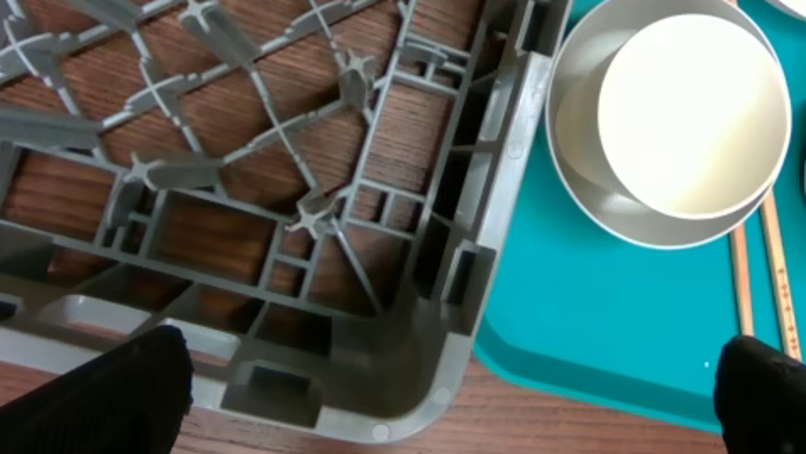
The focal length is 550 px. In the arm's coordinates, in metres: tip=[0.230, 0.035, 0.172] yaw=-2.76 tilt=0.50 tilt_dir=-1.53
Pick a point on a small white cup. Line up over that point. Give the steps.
Small white cup: at (674, 119)
Spot straight below the gripper: (388, 238)
Error right in the picture: about 0.101 m
Error up in the picture: about 0.052 m
Picture right, in the arm's axes = (cos(yaw), sin(yaw)) = (cos(-2.76), sin(-2.76)) = (-0.928, -0.372)
Picture up, in the arm's axes = (-sin(yaw), cos(yaw)) = (0.372, -0.928)
Move = error right * picture right + error up * picture up = 0.101 * (-0.928, -0.372) + 0.052 * (0.372, -0.928) = (-0.074, -0.086) m
Target = tip + move = (0.230, 0.035) + (-0.074, -0.086) = (0.156, -0.051) m
Distance to move = sqrt((-0.074)^2 + (-0.086)^2) = 0.113 m
Lined up already (within 0.02 m)? 0.113 >= 0.02, so no
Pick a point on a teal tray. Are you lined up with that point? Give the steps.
Teal tray: at (610, 319)
Spot straight below the gripper: (388, 238)
Error right in the picture: about 0.118 m
Error up in the picture: about -0.045 m
Picture right, in the arm's axes = (cos(yaw), sin(yaw)) = (cos(-2.76), sin(-2.76)) = (-0.928, -0.372)
Picture up, in the arm's axes = (-sin(yaw), cos(yaw)) = (0.372, -0.928)
Move = error right * picture right + error up * picture up = 0.118 * (-0.928, -0.372) + (-0.045) * (0.372, -0.928) = (-0.126, -0.002) m
Target = tip + move = (0.230, 0.035) + (-0.126, -0.002) = (0.104, 0.033) m
Distance to move = sqrt((-0.126)^2 + (-0.002)^2) = 0.126 m
Lined up (within 0.02 m)? 0.126 >= 0.02, so no
